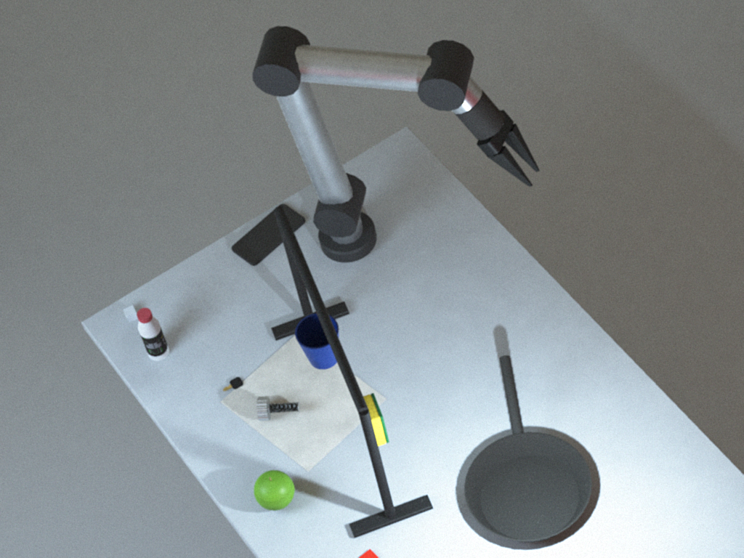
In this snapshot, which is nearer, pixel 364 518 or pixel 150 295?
pixel 364 518

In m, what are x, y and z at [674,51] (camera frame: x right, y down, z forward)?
(0.793, -0.595, 5.696)

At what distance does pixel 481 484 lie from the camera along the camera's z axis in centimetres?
414.0

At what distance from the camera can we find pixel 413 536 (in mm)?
4104

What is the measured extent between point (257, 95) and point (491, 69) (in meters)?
0.629

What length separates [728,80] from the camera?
18.408 ft

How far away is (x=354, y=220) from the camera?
14.493 ft

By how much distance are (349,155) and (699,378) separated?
114.3 centimetres

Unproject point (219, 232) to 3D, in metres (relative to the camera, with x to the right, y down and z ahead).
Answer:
(-0.390, -0.120, 5.548)

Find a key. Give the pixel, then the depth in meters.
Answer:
(235, 383), 4.371 meters

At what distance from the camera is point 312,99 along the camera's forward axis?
4.202 metres

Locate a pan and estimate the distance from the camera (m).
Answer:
(527, 479), 4.138 m

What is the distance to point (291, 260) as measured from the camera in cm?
426.2

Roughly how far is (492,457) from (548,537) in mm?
220

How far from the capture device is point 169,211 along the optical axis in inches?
220.99

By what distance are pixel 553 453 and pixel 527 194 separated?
1435 mm

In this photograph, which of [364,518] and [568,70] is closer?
[364,518]

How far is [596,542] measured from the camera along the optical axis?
404.0 cm

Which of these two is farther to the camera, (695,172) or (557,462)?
(695,172)
